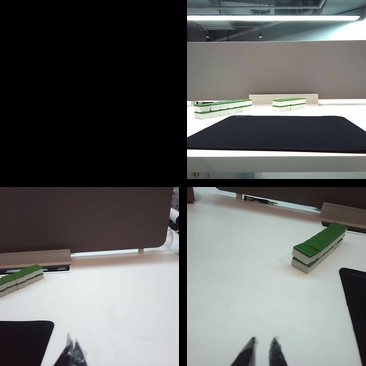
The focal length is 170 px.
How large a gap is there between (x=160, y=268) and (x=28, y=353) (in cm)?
51.6

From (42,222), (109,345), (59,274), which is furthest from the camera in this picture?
(42,222)

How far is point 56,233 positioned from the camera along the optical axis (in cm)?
71.3

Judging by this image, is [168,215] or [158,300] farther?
[168,215]

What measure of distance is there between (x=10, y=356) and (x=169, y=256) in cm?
67.0

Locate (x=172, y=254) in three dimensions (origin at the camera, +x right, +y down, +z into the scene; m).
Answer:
(0.362, -0.098, 0.741)

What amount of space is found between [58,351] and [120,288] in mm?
272

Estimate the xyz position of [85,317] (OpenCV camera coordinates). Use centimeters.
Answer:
(-1.1, 10.5, 43.7)

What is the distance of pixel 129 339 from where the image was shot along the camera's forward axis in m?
0.368

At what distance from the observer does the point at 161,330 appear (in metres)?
0.383

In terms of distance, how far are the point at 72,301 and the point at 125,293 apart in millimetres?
163

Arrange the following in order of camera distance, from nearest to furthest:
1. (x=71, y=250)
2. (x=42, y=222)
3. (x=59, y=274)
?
(x=59, y=274) → (x=42, y=222) → (x=71, y=250)

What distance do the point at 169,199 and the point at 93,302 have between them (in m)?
0.499

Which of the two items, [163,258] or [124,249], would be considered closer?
[163,258]

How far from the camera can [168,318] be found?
41.3 cm

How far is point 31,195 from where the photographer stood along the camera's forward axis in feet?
2.089

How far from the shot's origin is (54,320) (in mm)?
434

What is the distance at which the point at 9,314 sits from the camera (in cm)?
46.5

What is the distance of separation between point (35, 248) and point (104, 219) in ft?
1.055

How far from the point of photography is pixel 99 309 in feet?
1.501

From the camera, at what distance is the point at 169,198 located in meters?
0.649

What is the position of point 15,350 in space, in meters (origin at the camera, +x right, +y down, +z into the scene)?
(-0.155, 0.156, 0.358)

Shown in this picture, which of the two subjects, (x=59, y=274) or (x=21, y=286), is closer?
(x=21, y=286)
